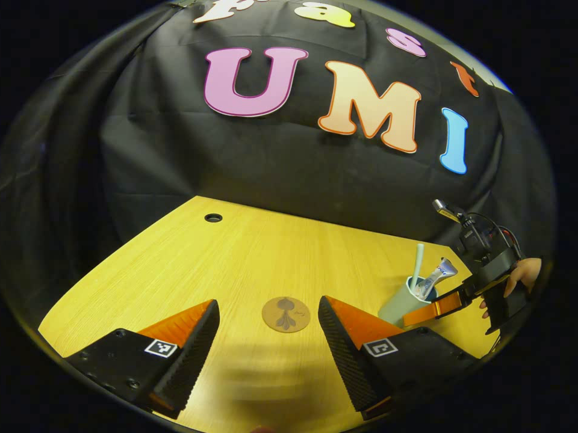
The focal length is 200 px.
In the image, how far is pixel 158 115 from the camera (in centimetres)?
43.7

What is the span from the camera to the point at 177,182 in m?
0.578

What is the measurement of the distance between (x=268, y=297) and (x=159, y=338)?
0.847 ft

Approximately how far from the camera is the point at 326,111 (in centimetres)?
46.5

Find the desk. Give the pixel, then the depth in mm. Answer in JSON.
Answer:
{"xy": [222, 264], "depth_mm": 358}

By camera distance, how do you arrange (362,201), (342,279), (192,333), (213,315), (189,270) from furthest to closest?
(362,201) > (342,279) > (189,270) > (213,315) > (192,333)

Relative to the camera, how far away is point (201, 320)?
96 millimetres

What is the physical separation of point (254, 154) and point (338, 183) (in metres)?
0.272

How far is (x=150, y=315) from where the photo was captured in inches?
7.79

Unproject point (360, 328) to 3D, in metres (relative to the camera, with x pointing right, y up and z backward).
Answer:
(0.045, -0.075, -0.092)

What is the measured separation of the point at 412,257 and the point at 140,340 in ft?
2.200

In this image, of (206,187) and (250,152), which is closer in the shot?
(250,152)

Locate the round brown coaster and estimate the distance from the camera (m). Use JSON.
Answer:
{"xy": [285, 314], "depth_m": 0.274}

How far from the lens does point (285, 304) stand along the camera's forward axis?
0.293 metres

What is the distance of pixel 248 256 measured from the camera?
40.2 centimetres

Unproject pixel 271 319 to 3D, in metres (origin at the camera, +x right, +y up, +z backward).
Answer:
(-0.024, -0.182, -0.259)

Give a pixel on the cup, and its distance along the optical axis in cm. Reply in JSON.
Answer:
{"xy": [398, 305], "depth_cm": 24.6}

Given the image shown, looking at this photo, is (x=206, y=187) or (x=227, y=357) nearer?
(x=227, y=357)

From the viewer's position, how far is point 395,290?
0.370 metres
